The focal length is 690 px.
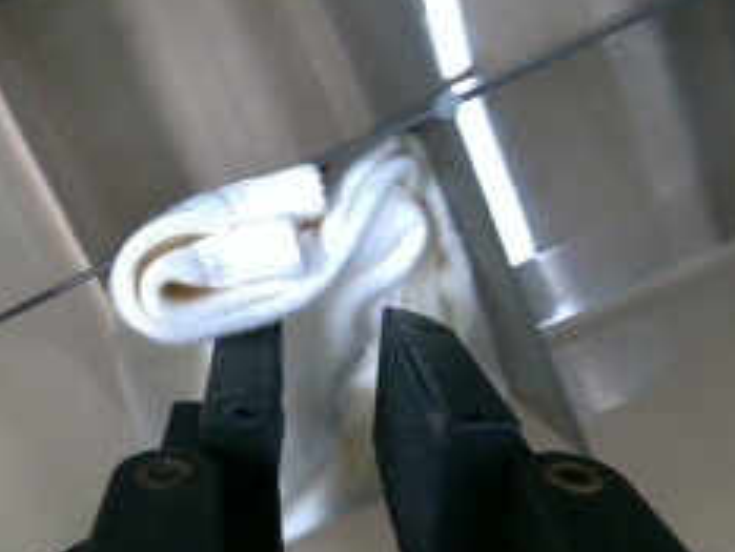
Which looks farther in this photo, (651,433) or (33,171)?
(33,171)

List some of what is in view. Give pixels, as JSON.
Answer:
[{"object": "thin wire", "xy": [547, 64]}, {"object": "rolled white cloth", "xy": [272, 257]}]

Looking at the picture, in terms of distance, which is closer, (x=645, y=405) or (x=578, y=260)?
(x=645, y=405)

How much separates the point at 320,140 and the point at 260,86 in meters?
0.017

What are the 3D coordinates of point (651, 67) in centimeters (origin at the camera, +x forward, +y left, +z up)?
(15.7, -5.9, 4.4)

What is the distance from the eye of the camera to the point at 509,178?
15.5 centimetres

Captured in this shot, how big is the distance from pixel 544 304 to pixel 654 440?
4.9 centimetres

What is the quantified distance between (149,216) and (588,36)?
0.325ft

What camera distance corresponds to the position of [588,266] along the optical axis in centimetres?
16.0

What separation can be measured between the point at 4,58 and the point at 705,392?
14.6 cm

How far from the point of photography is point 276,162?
0.146 metres

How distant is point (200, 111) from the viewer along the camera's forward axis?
14.2 cm

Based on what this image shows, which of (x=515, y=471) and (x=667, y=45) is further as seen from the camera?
(x=667, y=45)

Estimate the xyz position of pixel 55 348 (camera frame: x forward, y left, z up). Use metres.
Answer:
(0.118, 0.057, -0.013)

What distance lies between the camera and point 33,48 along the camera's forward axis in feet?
0.441

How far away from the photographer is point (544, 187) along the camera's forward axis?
0.156m

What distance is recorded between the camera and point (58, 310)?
0.128m

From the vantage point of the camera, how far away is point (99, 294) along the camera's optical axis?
0.143 m
